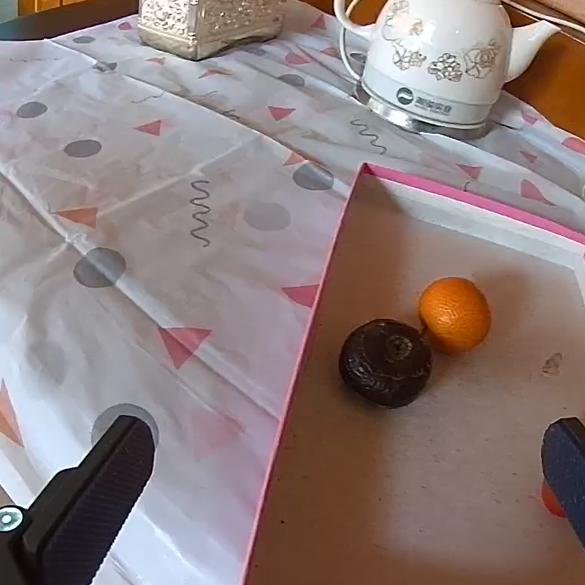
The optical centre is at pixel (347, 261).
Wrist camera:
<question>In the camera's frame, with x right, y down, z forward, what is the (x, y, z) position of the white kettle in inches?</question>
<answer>(3.7, -8.5, 15.3)</answer>
